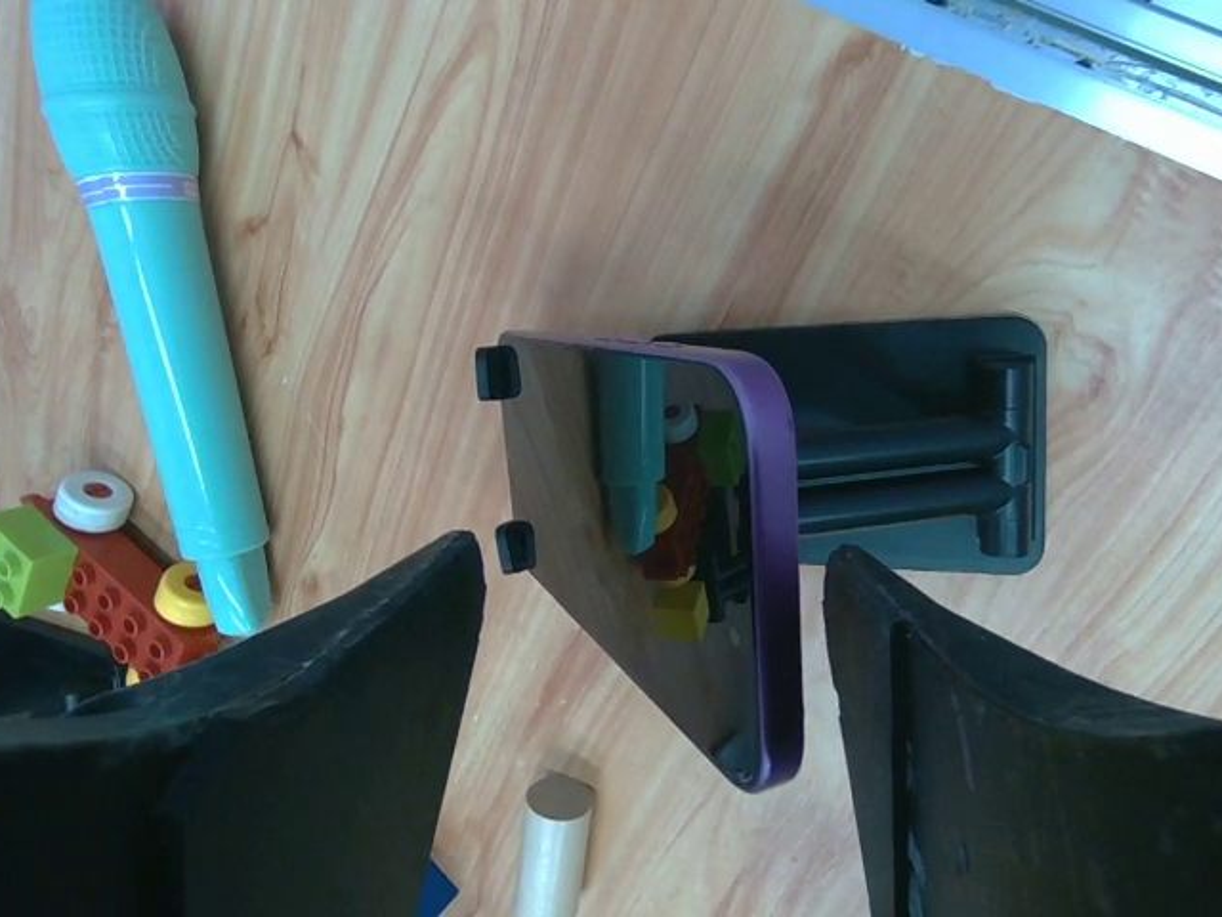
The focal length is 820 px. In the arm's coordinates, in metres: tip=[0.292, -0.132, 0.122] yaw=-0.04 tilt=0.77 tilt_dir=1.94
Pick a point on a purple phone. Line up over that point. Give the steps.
Purple phone: at (648, 425)
Going straight down, the gripper lands at: (650, 552)
Error right in the picture: about 0.001 m
Error up in the picture: about 0.024 m
Picture right, in the arm's axes = (cos(yaw), sin(yaw)) = (cos(-0.04), sin(-0.04)) = (0.999, -0.040)
Picture up, in the arm's axes = (-sin(yaw), cos(yaw)) = (0.040, 0.999)
Move = error right * picture right + error up * picture up = 0.001 * (0.999, -0.040) + 0.024 * (0.040, 0.999) = (0.002, 0.024) m
Target = tip + move = (0.292, -0.132) + (0.002, 0.024) = (0.294, -0.108) m
Length of the move = sqrt(0.002^2 + 0.024^2) = 0.024 m
Lined up before moving (within 0.02 m)? 0.024 >= 0.02, so no
